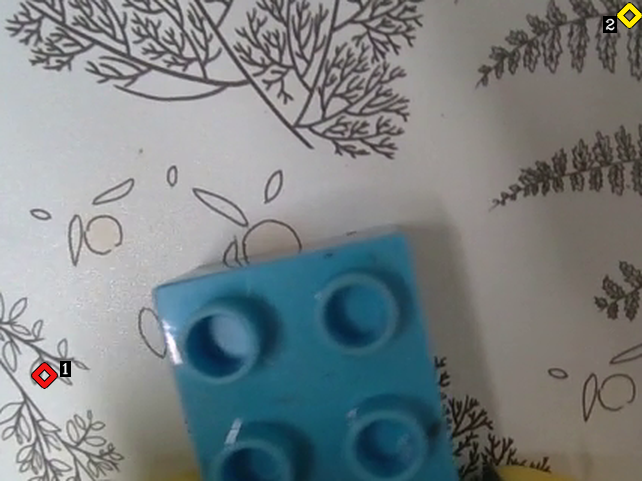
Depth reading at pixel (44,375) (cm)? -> The estimated depth of pixel (44,375) from the camera is 9.2 cm.
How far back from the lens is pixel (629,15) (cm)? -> The z-distance from the camera to pixel (629,15) is 8.4 cm.
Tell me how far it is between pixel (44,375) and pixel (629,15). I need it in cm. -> The real-world distance between pixel (44,375) and pixel (629,15) is approximately 10.3 cm.
